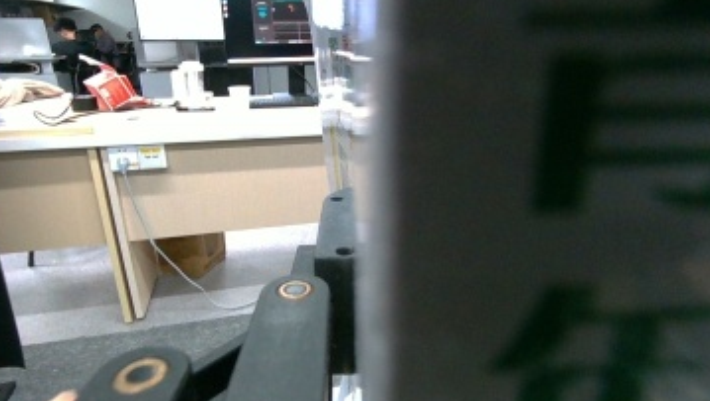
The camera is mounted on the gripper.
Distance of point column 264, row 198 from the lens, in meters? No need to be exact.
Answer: About 1.6 m.
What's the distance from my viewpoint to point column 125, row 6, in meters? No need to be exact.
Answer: About 4.6 m.
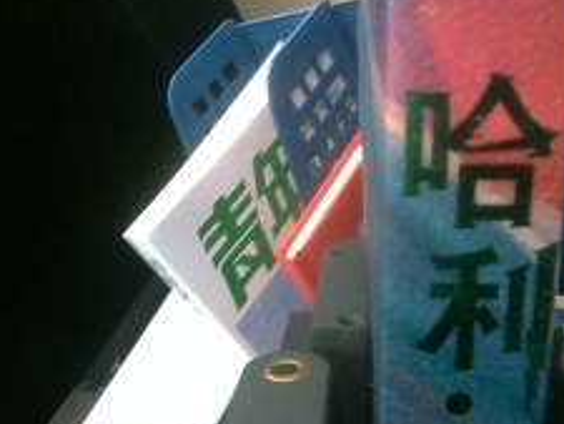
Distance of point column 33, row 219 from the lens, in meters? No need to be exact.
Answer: About 1.4 m.
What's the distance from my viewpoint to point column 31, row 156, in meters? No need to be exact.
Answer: About 1.4 m.
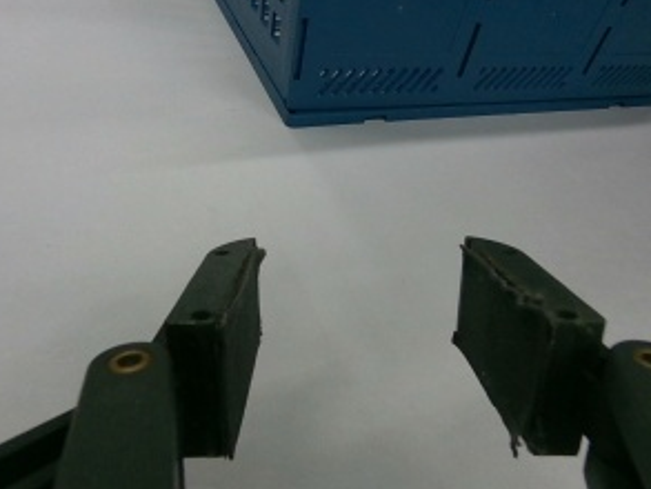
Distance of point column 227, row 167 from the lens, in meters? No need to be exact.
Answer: About 0.2 m.
